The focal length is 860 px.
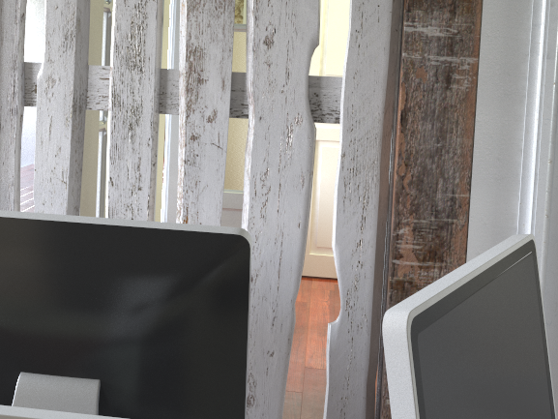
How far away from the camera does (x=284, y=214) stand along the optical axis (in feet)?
7.29

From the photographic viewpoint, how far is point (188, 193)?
223 cm

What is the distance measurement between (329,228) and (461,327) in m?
4.88

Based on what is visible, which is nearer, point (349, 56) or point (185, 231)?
point (185, 231)

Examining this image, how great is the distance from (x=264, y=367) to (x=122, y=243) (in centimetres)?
129

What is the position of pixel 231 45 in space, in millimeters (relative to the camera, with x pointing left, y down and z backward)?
(120, -416, -2156)

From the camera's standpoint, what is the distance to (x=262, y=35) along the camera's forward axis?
2148mm

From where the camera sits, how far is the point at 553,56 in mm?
2049

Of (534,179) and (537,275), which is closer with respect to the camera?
(537,275)

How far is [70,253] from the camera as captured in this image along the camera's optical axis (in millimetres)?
1072

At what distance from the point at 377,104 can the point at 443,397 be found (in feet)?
4.62

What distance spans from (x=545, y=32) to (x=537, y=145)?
268mm

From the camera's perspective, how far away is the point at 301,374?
4063 mm

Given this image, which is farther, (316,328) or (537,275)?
(316,328)

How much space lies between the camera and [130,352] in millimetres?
1096

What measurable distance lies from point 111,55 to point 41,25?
901 centimetres

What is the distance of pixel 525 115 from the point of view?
2.09 metres

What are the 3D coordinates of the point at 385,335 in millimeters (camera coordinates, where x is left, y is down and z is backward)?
(-90, 107, -764)

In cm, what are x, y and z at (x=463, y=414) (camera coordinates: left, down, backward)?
(-18, 19, -87)

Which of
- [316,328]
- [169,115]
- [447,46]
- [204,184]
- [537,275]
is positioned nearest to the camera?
[537,275]

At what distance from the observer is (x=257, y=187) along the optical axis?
87.1 inches

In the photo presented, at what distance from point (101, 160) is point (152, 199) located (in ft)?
2.98

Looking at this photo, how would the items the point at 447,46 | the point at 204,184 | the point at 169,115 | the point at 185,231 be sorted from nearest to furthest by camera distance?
the point at 185,231 < the point at 447,46 < the point at 204,184 < the point at 169,115
